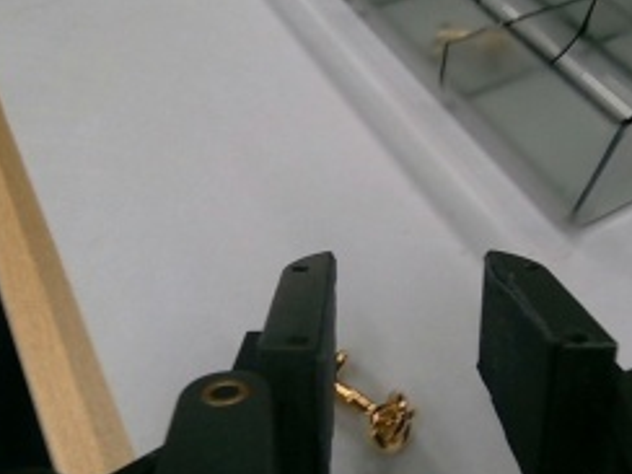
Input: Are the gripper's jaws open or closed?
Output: The jaws are open.
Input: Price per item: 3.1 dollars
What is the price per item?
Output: 3.1 dollars
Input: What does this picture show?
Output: A black two-fingered gripper is held over a white surface, with a small shiny gold item near its fingers and a clear glass-like container in the background.
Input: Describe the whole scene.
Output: Two black gripper fingers reach in from the bottom of the view over a white surface, and a small, shiny gold piece that looks like jewellery lies by them. A clear container with dark edges sits at the top right, with something blurry and gold-coloured in it or behind its clear side. A strip of light brown wood runs along the left side.
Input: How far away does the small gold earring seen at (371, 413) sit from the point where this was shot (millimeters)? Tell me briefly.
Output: Looks like 124 millimeters.
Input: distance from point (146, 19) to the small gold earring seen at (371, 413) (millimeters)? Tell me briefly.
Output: ~171 millimeters
